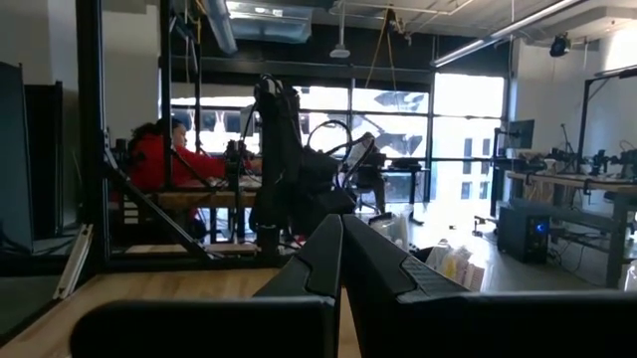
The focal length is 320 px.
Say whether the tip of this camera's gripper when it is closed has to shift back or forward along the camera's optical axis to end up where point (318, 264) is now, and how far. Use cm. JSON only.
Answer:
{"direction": "back", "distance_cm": 3.9}

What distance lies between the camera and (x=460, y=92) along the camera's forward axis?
4747 mm

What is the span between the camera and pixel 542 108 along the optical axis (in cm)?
455.6

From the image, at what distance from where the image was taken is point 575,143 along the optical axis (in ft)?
11.666

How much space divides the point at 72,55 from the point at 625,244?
531.5cm

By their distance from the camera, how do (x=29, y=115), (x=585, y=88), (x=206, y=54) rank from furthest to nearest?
(x=206, y=54) → (x=585, y=88) → (x=29, y=115)

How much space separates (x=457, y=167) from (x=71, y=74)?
195.33 inches

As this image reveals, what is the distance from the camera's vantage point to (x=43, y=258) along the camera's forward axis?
68.8 centimetres

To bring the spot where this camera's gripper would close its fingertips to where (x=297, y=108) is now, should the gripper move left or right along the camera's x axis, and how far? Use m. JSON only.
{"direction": "left", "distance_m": 0.049}

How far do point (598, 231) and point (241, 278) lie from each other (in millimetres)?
3310

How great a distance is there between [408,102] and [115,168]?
4.517 m

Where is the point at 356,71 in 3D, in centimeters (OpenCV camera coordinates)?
(56.1, -146.1, 453.9)

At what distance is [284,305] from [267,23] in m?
4.195

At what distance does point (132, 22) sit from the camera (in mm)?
3453

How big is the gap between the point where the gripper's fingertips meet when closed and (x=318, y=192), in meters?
0.384

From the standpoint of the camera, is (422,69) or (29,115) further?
(422,69)

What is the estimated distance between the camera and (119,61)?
11.314ft

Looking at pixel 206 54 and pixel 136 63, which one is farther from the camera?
pixel 206 54

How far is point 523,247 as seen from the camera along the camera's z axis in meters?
2.972

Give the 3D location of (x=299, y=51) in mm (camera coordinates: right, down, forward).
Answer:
(-239, -1680, 4379)

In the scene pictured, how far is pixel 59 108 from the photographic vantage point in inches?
127.01

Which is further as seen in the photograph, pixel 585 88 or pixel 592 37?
pixel 592 37

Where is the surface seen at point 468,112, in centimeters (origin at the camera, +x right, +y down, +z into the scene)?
(224.5, -92.5, 477.8)

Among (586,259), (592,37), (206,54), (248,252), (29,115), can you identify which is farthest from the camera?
(592,37)

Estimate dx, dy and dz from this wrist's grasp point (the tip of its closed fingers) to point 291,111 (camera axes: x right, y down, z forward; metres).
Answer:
(-0.059, -0.140, 0.511)

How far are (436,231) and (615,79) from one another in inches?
92.88

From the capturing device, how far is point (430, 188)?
188.61 inches
